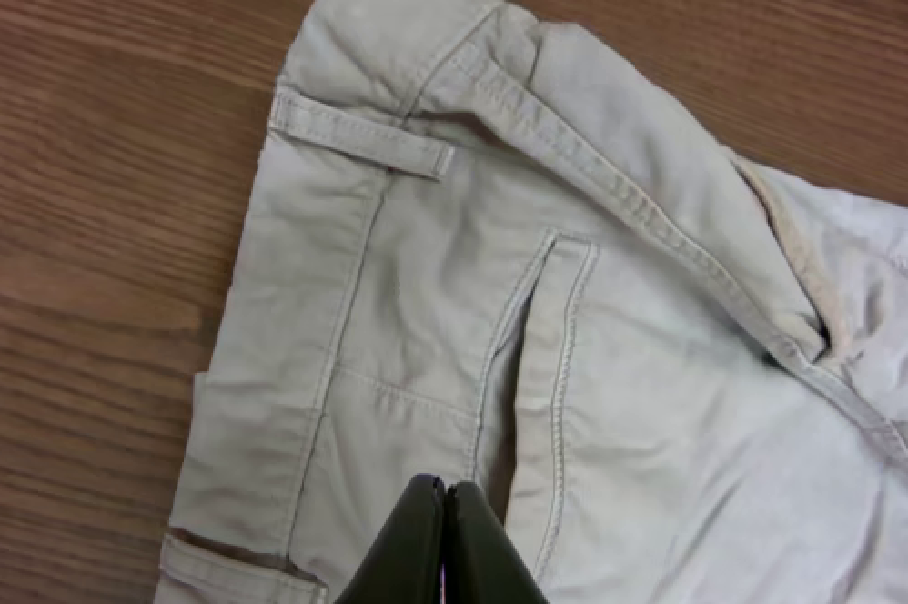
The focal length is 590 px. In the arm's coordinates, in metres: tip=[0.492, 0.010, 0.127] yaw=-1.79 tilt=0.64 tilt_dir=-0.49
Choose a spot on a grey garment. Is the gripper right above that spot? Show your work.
Grey garment: pixel (564, 312)
Spot straight below the gripper: (387, 451)
Error right in the picture ≈ 0.055 m
Error up in the picture ≈ 0.044 m
Picture right, in the arm's axes = (cos(yaw), sin(yaw)) = (cos(-1.79), sin(-1.79)) = (-0.217, -0.976)
Picture up, in the arm's axes = (-sin(yaw), cos(yaw)) = (0.976, -0.217)
Move = error right × picture right + error up × picture up = 0.055 × (-0.217, -0.976) + 0.044 × (0.976, -0.217) = (0.031, -0.063) m
Goal = tip + move = (0.492, 0.010) + (0.031, -0.063) = (0.523, -0.053) m
Distance to move = √(0.031² + (-0.063)²) = 0.070 m
Lined up (within 0.02 m)? 0.070 ≥ 0.02, so no
